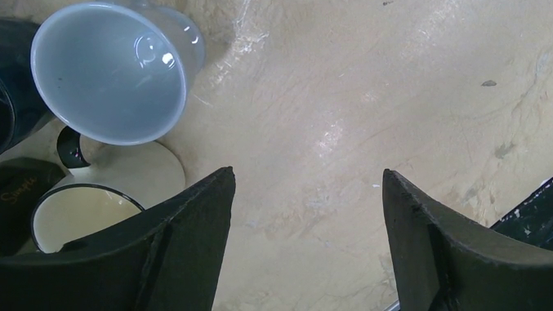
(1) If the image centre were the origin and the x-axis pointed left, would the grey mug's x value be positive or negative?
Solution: positive
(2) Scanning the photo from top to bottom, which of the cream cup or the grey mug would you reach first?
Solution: the grey mug
